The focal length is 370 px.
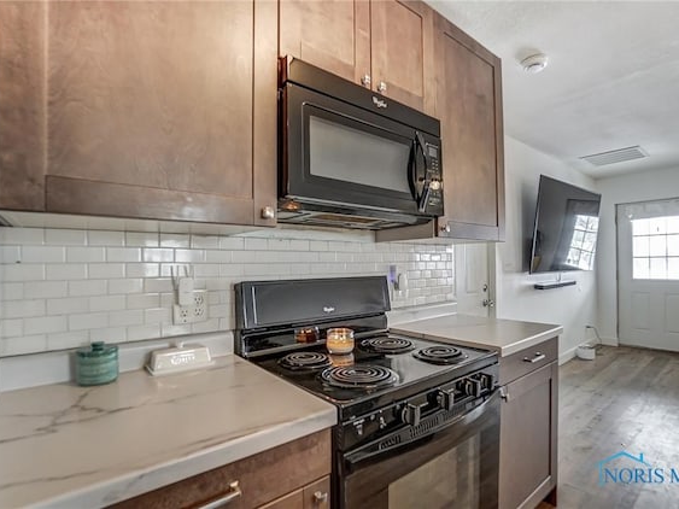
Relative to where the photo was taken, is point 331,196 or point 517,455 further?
point 517,455

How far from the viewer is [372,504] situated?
96cm

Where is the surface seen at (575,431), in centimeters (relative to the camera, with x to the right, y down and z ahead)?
(173, 130, 268)

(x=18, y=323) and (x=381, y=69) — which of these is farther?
(x=381, y=69)

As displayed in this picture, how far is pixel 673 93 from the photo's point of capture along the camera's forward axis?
103 inches

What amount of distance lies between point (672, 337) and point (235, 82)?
611 centimetres

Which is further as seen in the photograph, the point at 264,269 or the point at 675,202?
the point at 675,202

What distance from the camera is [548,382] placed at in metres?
1.83

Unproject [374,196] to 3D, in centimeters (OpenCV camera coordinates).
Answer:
(13, -22, 135)

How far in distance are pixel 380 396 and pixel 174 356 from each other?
0.69 meters

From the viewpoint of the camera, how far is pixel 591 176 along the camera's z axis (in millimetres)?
5206

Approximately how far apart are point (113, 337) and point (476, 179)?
1710 millimetres

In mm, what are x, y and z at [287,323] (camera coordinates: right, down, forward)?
(-214, 285, 1507)

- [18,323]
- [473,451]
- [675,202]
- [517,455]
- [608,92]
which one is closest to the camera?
[18,323]

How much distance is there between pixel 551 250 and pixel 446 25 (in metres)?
2.92

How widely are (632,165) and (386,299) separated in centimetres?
460

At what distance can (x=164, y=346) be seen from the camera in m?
1.25

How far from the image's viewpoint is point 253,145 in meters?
1.10

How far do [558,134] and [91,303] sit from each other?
3.91 m

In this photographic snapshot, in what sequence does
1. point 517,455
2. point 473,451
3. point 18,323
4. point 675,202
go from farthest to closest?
point 675,202 → point 517,455 → point 473,451 → point 18,323

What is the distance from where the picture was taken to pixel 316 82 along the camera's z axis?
119 centimetres

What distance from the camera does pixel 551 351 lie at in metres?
1.86

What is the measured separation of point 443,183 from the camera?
5.37ft
